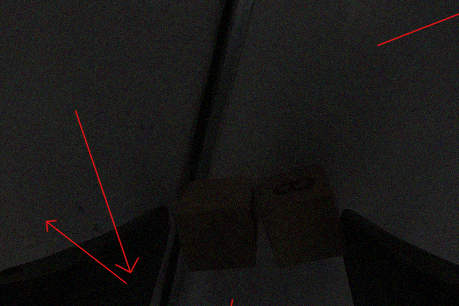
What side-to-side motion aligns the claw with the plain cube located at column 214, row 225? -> 1.4 centimeters left
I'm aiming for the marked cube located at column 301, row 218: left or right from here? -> Right
